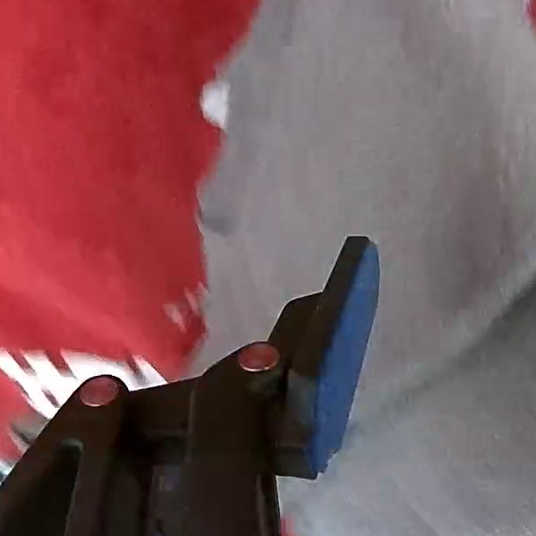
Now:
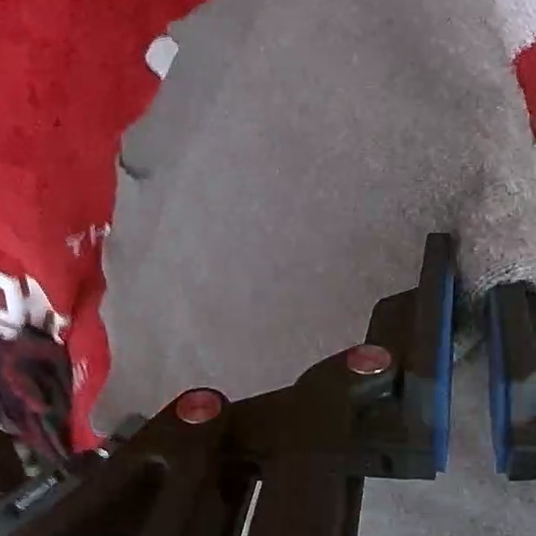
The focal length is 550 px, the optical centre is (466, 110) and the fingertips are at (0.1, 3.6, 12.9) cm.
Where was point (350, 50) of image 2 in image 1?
[382, 39]
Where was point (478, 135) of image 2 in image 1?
[525, 69]
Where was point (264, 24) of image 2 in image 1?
[298, 43]
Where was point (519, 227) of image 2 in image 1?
out of view
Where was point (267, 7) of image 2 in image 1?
[297, 25]
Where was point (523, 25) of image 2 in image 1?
out of view
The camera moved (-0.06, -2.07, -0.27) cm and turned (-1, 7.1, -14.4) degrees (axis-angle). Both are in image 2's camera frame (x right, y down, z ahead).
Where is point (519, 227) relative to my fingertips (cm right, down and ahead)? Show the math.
In image 1: out of view, so can't triangulate
Estimated depth ≈ 13.0 cm
Right of the camera = (x - centre x) · depth / focal length = (519 - 466) · 13.0 / 550 = 1.3 cm
Down from the camera = (y - centre y) · depth / focal length = (227 - 110) · 13.0 / 550 = 2.8 cm
Offset = (right, down, depth) - fingertips = (1.3, 2.8, 13.0) - (0.1, 3.6, 12.9) = (1.2, -0.8, 0.1) cm
Would closing now pinch that exact spot? yes
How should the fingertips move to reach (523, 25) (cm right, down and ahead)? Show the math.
In image 1: out of view, so can't triangulate
Estimated depth ≈ 14.6 cm
Right of the camera = (x - centre x) · depth / focal length = (523 - 466) · 14.6 / 550 = 1.5 cm
Down from the camera = (y - centre y) · depth / focal length = (25 - 110) · 14.6 / 550 = -2.3 cm
Offset = (right, down, depth) - fingertips = (1.5, -2.3, 14.6) - (0.1, 3.6, 12.9) = (1.4, -5.9, 1.7) cm
Would closing now pinch that exact spot? no
